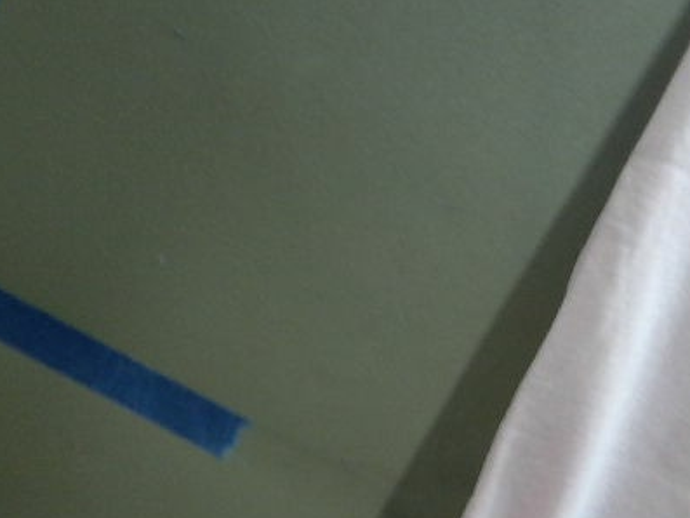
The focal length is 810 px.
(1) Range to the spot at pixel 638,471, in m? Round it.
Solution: 0.17 metres
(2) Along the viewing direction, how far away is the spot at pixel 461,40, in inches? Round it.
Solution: 7 inches
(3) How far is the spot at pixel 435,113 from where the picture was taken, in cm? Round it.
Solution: 17 centimetres
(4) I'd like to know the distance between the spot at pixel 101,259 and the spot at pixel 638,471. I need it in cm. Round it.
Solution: 12 centimetres
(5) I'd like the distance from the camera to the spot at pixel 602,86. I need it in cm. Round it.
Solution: 17 centimetres
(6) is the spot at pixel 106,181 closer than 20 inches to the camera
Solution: yep
